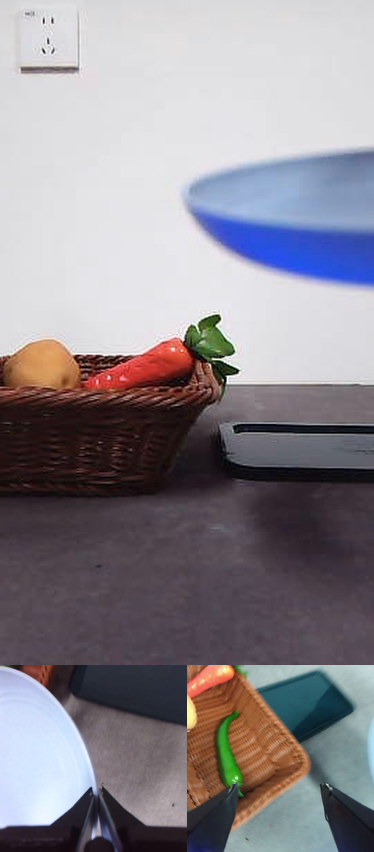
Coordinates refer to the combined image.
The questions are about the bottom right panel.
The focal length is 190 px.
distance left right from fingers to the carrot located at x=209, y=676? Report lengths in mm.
127 to the left

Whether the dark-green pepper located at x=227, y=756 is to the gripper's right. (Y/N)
N.

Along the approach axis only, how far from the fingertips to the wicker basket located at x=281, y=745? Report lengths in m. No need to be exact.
0.21

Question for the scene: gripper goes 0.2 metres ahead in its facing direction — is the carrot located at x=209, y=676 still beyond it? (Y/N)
Y.

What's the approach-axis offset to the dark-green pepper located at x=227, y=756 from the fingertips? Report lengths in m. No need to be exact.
0.17

